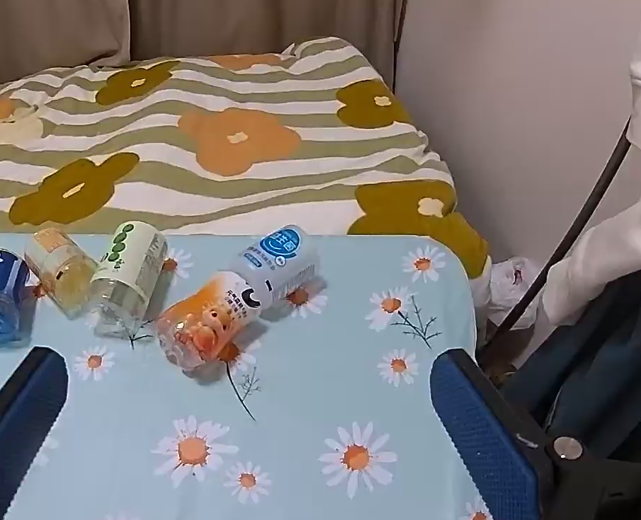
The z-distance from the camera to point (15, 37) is 120.3 centimeters.
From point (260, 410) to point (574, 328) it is 27.6 centimeters.
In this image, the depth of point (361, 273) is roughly 48.9 centimeters.
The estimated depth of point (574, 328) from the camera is 31.3 centimeters.
